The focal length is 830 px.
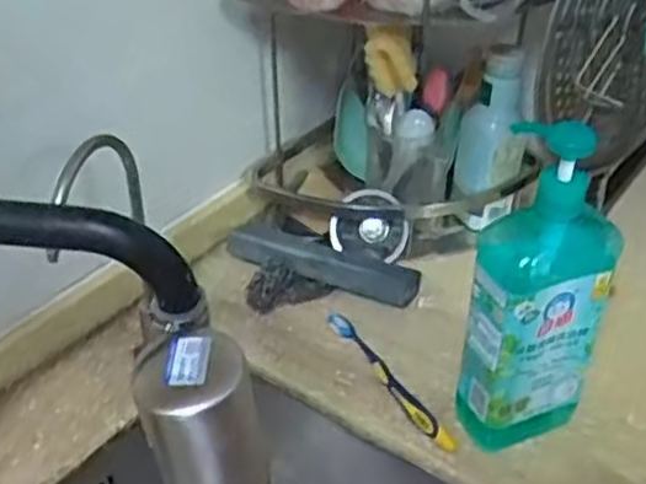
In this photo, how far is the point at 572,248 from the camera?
1.909 feet

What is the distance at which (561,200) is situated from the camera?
0.566 meters

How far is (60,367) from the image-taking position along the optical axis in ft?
2.536

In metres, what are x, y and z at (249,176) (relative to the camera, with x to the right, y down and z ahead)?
(-0.080, -0.072, 0.904)

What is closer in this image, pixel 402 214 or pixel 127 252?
pixel 127 252

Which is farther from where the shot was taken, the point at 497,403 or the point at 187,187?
the point at 187,187

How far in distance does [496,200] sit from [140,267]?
1.800ft

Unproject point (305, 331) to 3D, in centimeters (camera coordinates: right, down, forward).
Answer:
(-1.7, 8.7, 80.8)

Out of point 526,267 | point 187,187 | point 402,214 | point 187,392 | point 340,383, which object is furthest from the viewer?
point 187,187

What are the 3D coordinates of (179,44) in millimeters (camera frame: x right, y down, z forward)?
(-153, -210, 888)

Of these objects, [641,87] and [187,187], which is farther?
[187,187]

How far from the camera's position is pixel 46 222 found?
418 millimetres

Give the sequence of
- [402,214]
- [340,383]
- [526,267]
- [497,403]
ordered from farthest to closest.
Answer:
[402,214] > [340,383] > [497,403] > [526,267]

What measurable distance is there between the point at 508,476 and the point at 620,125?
358 mm

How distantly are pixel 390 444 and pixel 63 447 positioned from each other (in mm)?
273

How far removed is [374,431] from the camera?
2.334ft

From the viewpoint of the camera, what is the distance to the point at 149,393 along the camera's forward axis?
390 mm

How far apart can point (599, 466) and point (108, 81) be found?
25.64 inches

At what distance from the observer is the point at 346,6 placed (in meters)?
0.722

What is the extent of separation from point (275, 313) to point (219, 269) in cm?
9.4

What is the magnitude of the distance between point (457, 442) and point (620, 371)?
0.182 m

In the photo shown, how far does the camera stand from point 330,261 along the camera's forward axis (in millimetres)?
839

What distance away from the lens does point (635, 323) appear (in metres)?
0.809
